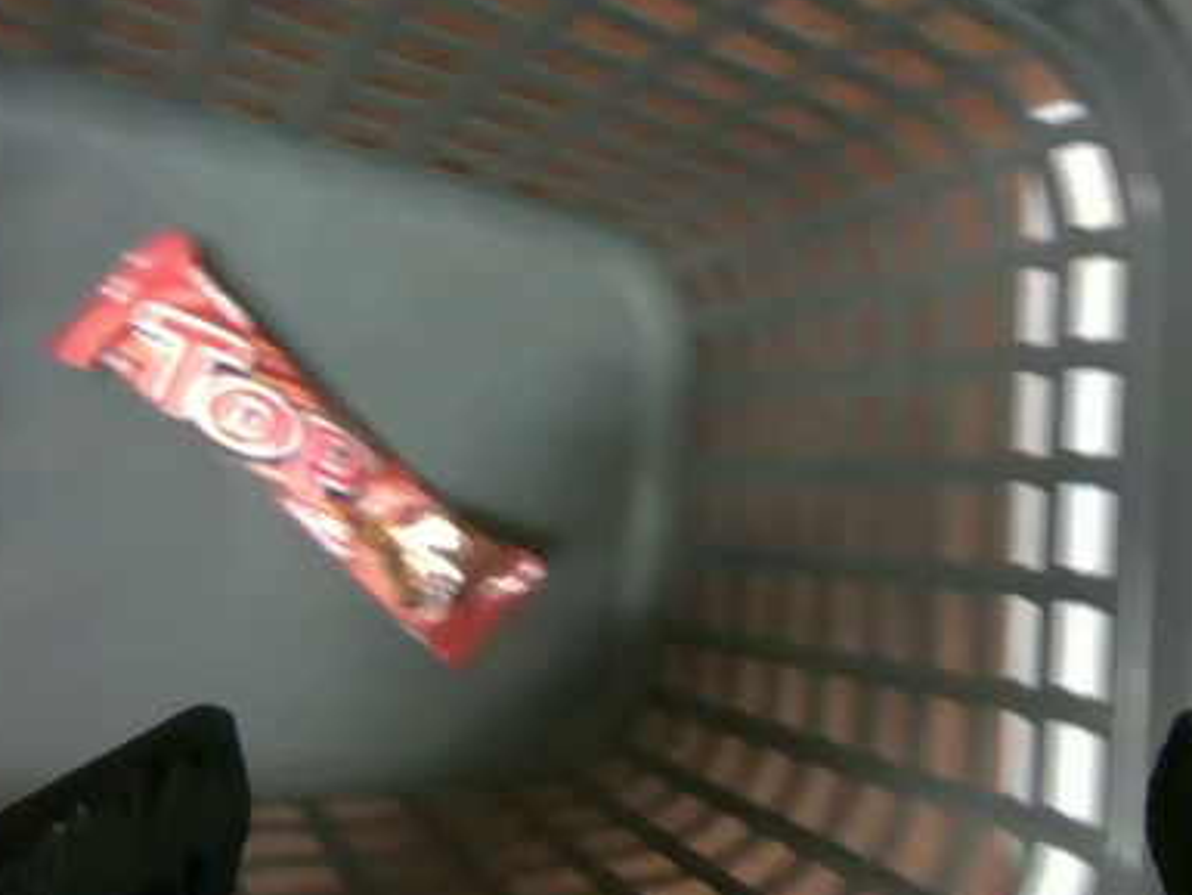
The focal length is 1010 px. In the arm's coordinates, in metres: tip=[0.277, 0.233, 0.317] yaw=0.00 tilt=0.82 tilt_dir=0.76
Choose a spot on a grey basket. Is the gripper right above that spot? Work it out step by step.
Grey basket: at (707, 159)
Going straight down, the gripper lands at: (149, 556)
Gap right in the image ≈ 0.158 m
Gap up in the image ≈ 0.141 m
Image right, in the arm's axes = (cos(yaw), sin(yaw)) = (cos(0.00), sin(0.00)) = (1.000, 0.000)
Image up, in the arm's axes = (-sin(yaw), cos(yaw)) = (0.000, 1.000)
Move = gap right * image right + gap up * image up = 0.158 * (1.000, 0.000) + 0.141 * (0.000, 1.000) = (0.158, 0.141) m
Goal = tip + move = (0.277, 0.233) + (0.158, 0.141) = (0.435, 0.374) m
Distance to move = sqrt(0.158^2 + 0.141^2) = 0.212 m
Lined up (within 0.02 m)? 0.212 >= 0.02, so no
